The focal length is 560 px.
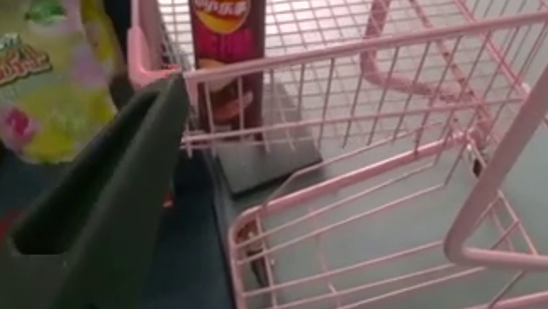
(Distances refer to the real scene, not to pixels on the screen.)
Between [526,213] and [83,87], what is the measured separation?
97.2 centimetres

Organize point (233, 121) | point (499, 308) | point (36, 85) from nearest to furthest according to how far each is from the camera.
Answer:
point (233, 121) < point (36, 85) < point (499, 308)

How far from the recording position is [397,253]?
1.15m

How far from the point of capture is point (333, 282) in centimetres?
112.0

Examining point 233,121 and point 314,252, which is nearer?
point 233,121

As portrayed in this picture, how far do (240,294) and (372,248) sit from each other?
1.056 ft

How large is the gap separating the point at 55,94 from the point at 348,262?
70.5 centimetres

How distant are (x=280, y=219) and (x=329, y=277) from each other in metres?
0.17

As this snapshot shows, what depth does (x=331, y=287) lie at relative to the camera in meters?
1.11

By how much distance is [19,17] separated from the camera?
2.010ft

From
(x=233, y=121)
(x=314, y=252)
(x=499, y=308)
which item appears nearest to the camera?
(x=233, y=121)

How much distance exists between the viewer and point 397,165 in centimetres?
113.0

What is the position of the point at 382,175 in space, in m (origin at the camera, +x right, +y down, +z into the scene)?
(0.248, 0.049, 1.246)

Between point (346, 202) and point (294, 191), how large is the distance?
123 millimetres

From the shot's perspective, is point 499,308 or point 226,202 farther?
point 226,202

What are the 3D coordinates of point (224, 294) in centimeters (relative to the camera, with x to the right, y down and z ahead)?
(-8.3, 24.5, 101.2)

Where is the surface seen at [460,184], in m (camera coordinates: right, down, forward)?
(0.424, 0.069, 1.218)

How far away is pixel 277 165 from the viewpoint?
50.23 inches

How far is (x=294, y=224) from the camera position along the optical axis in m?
1.19

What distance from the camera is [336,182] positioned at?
1.15 meters

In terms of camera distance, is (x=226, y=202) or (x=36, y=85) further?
(x=226, y=202)

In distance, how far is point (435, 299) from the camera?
1075 millimetres

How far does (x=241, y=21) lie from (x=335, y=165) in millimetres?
877
